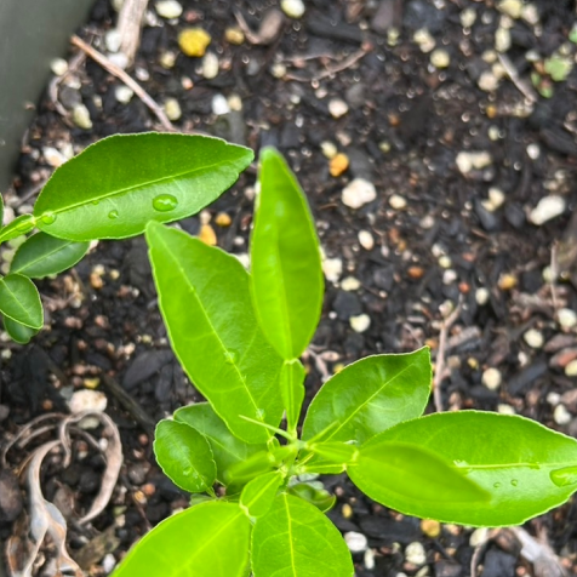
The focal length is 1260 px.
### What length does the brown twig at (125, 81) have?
4 cm

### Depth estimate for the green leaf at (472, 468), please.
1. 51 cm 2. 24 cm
2.

